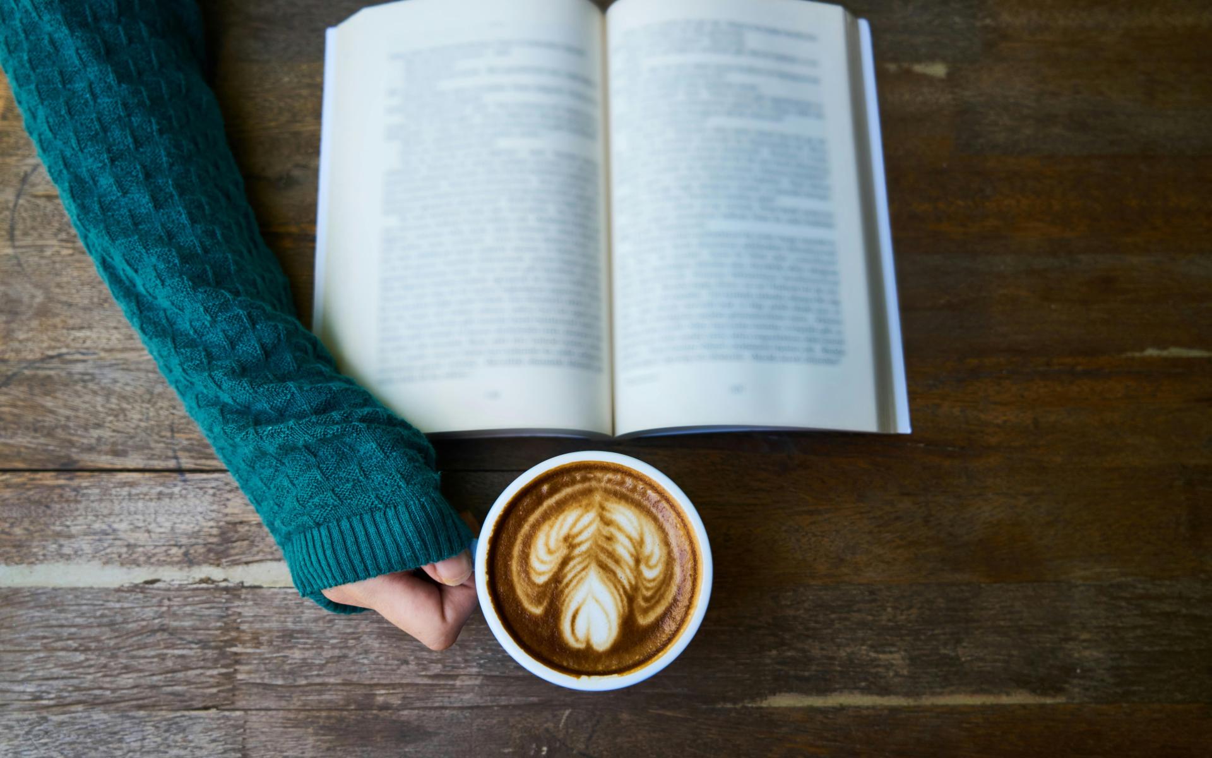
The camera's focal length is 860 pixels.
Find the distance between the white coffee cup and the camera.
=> 34.2 centimeters
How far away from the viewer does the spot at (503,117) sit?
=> 43.2 centimeters
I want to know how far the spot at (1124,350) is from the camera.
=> 43.4 centimeters
